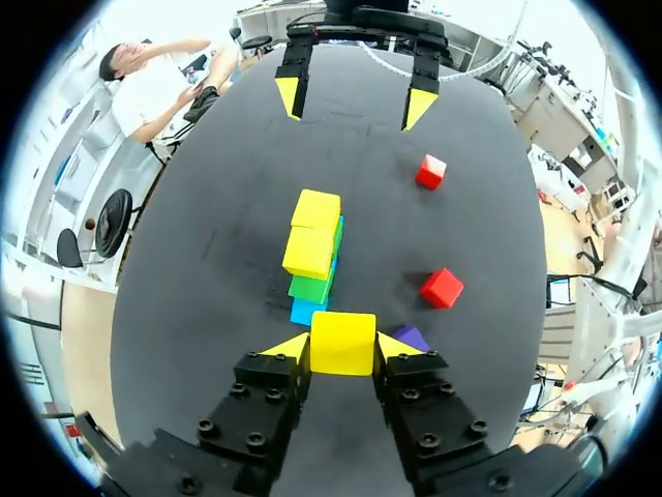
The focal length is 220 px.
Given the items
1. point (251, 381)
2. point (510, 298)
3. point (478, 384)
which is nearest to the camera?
point (251, 381)

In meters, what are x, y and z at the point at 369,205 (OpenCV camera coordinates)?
(0.035, -0.058, 0.260)

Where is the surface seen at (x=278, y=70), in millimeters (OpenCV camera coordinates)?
(-52, -152, 128)

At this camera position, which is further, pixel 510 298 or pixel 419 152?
pixel 419 152

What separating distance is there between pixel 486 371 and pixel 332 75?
58.6 cm

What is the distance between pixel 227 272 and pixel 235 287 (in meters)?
0.021

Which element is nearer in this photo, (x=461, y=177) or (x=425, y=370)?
(x=425, y=370)

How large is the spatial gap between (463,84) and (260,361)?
2.160ft

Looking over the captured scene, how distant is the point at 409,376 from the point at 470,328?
0.207m

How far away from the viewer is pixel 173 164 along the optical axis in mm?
284

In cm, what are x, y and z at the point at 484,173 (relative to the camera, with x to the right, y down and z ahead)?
(23.3, -13.0, 28.2)

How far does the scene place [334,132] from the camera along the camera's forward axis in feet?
0.967

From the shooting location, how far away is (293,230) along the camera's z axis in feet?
0.512

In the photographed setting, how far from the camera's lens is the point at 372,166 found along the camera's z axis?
0.277 meters

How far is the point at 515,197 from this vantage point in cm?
27.2

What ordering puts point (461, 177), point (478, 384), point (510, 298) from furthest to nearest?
1. point (461, 177)
2. point (510, 298)
3. point (478, 384)

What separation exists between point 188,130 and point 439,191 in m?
1.102

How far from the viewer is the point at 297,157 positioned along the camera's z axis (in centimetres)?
28.0

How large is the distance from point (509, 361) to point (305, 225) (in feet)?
1.014

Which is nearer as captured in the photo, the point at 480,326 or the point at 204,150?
the point at 480,326

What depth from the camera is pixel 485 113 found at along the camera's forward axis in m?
0.333

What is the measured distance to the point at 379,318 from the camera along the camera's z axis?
0.734ft

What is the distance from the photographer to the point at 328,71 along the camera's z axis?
354mm
